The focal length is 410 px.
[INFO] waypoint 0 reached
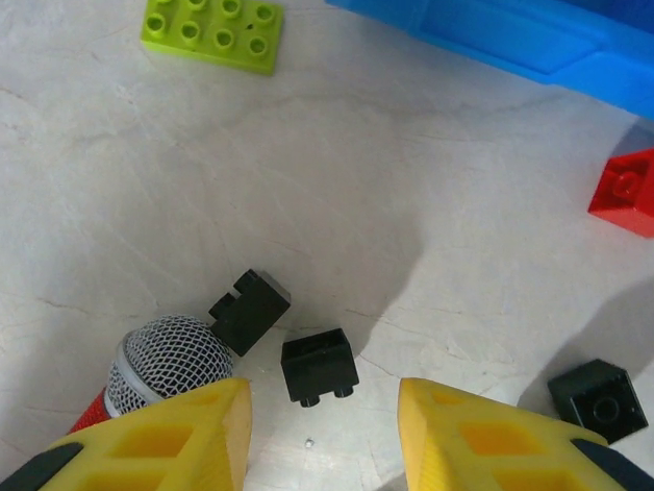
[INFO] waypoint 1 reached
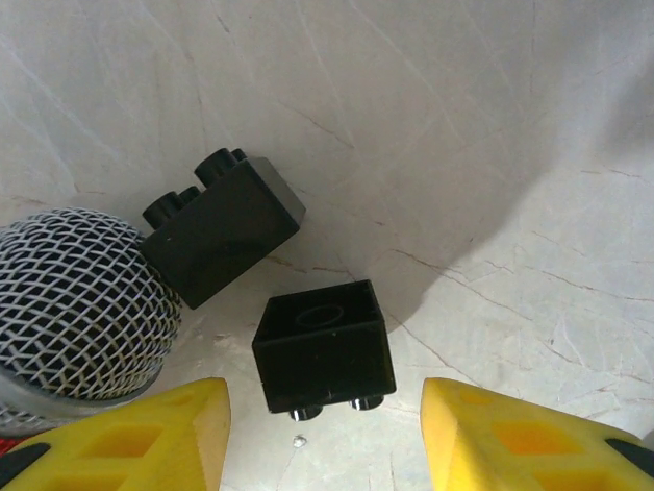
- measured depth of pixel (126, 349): 8 centimeters.
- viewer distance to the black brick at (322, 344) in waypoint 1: 9 centimeters.
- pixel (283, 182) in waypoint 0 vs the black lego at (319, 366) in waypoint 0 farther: Pixel (283, 182) in waypoint 0.
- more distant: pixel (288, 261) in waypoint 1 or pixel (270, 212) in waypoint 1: Pixel (288, 261) in waypoint 1.
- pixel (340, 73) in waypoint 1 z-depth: 11 centimeters.
